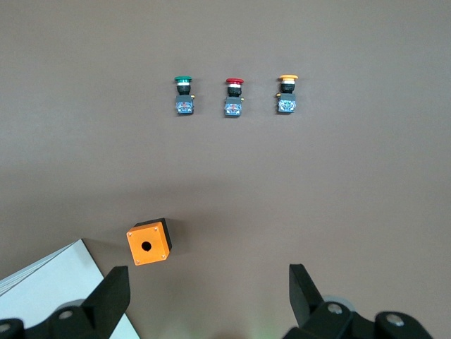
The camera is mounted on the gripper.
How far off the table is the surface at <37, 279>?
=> 6.9 inches.
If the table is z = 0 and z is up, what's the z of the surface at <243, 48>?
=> 0.0 inches.
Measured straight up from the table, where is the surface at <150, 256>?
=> 2.5 inches.
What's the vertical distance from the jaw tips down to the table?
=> 18.6 inches.
